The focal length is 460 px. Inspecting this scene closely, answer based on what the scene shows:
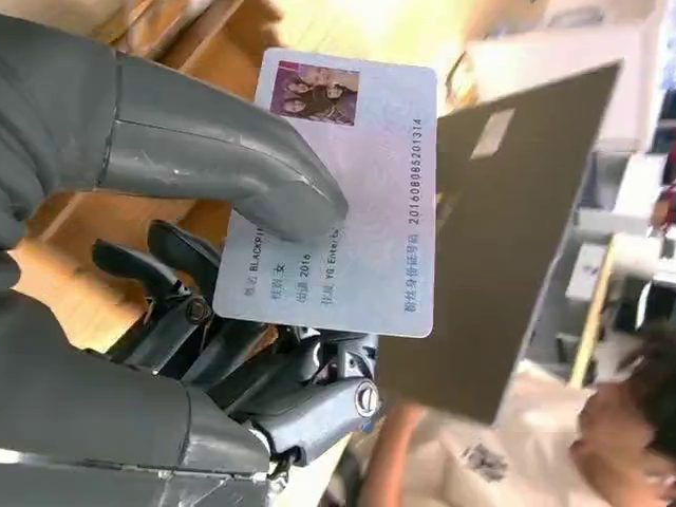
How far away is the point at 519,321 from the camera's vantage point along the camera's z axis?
0.996ft

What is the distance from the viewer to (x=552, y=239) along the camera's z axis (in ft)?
1.040

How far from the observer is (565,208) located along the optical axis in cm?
32.5

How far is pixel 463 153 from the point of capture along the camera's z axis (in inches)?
17.47

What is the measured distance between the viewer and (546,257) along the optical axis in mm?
313

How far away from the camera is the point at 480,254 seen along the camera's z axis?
35.9 cm
